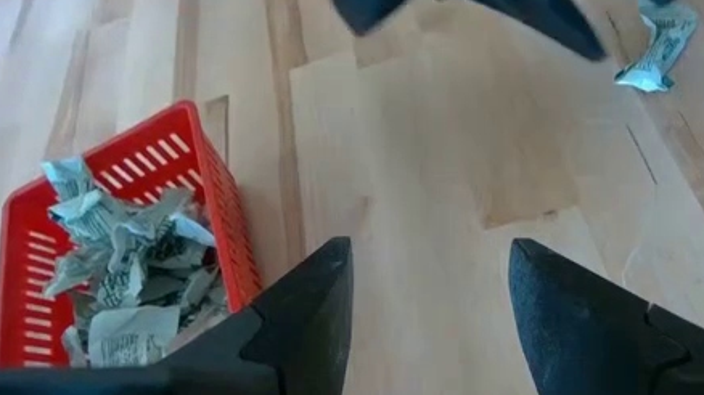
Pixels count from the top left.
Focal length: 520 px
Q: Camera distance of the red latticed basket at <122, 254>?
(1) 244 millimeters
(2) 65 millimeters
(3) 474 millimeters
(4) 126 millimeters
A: (1)
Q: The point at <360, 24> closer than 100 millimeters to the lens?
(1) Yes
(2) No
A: (2)
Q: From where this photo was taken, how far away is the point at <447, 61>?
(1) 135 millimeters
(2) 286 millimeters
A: (2)
